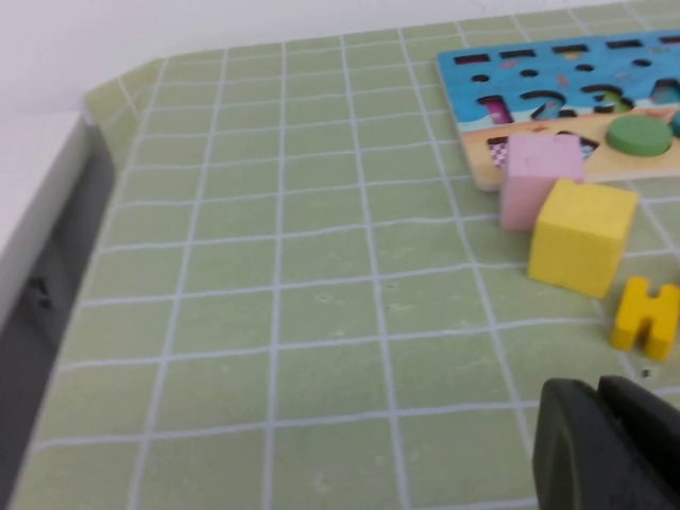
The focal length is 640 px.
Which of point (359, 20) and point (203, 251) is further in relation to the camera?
point (359, 20)

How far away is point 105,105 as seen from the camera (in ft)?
1.910

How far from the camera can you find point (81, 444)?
0.817 ft

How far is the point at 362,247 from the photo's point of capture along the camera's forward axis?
1.096 feet

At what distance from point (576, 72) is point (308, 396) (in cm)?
33.1

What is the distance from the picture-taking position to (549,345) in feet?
0.895

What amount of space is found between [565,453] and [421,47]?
489 mm

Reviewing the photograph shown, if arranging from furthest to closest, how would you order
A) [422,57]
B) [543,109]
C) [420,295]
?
[422,57], [543,109], [420,295]

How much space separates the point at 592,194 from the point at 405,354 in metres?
0.115

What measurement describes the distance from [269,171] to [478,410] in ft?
0.701

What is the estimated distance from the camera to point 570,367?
0.864 feet

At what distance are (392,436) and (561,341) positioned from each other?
86 millimetres

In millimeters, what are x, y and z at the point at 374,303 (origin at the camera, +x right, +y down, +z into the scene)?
(15, 20, 300)

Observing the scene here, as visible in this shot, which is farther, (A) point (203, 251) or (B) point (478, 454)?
(A) point (203, 251)

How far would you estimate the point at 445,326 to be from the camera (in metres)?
0.285

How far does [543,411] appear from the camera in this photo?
0.372 feet

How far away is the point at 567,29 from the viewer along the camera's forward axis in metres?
0.542

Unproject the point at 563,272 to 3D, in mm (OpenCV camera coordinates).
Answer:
(100, 5, 294)

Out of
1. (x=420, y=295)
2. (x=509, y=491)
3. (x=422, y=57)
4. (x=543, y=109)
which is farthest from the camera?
(x=422, y=57)

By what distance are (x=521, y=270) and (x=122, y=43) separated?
0.419 meters

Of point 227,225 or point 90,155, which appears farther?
point 90,155

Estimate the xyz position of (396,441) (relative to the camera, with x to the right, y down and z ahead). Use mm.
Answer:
(20, 67, 241)

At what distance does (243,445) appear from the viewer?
9.60 inches
